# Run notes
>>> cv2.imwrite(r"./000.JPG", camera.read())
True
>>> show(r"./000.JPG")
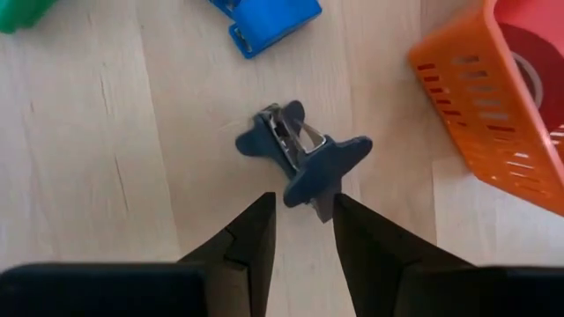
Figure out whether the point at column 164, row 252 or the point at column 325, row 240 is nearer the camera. The point at column 164, row 252 is nearer the lens.
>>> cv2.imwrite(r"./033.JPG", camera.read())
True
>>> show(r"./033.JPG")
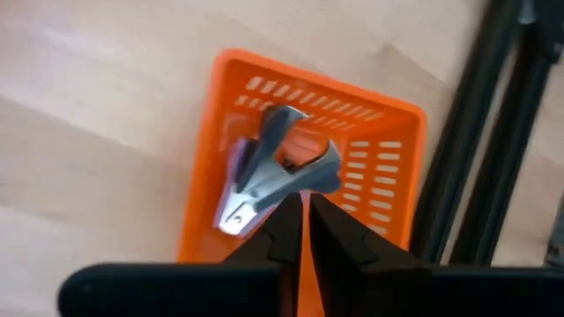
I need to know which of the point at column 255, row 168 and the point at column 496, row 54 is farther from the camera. The point at column 496, row 54, I'd say.
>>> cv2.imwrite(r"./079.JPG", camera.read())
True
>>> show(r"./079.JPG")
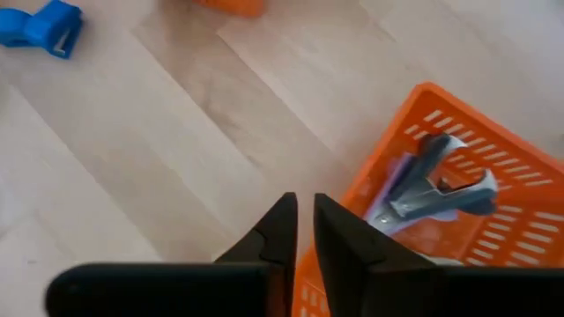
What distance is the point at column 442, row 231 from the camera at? I'd say 0.199 metres.
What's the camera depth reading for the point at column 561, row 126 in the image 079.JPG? Looks like 0.204 metres.
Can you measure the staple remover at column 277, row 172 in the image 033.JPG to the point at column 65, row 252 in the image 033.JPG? Close to 0.117 metres.
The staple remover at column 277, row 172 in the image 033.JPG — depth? It's 0.143 metres away.
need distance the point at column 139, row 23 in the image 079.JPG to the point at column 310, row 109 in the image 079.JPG My estimate is 0.147 metres.
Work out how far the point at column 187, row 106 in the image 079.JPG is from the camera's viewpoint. 0.211 metres, roughly.
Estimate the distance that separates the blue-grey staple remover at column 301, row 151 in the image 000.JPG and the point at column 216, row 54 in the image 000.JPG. roughly 0.057 metres
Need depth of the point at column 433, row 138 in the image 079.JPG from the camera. Roughly 0.167 metres from the viewpoint.
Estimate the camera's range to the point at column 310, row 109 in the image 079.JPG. Its depth is about 0.210 metres.
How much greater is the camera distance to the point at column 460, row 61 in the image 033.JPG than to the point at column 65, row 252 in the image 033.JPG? by 0.092 metres
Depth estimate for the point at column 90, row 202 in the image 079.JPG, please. Roughly 0.206 metres from the viewpoint.
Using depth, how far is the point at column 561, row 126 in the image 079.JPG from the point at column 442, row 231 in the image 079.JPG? Close to 0.116 metres.
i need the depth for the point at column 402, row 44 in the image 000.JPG The point at column 402, row 44 in the image 000.JPG sits about 0.150 metres away.
